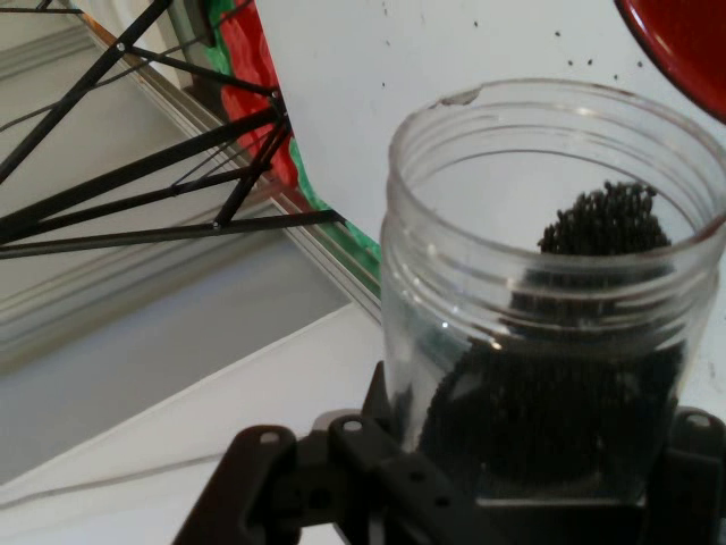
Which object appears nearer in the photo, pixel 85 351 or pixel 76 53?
pixel 85 351

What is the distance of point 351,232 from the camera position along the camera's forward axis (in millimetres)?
931

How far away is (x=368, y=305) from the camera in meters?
0.894

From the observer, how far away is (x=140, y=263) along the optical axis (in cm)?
104.9

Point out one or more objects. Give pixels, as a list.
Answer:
- jar (546,294)

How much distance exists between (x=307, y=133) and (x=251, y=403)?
337 millimetres

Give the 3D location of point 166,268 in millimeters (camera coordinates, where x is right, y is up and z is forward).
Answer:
(-306, 6, 1069)

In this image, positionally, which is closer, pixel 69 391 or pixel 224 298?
pixel 69 391

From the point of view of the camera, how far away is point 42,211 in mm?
808

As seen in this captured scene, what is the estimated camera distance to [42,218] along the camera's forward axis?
817 millimetres

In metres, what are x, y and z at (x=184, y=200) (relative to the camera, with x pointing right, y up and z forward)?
(-0.306, 0.123, 1.175)

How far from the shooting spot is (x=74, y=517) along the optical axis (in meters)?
0.753

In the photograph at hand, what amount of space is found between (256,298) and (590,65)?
0.747 meters

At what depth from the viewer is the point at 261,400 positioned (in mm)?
850

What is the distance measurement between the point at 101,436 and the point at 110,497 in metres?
0.098

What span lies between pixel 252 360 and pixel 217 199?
35.0cm

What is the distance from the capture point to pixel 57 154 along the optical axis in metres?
1.606
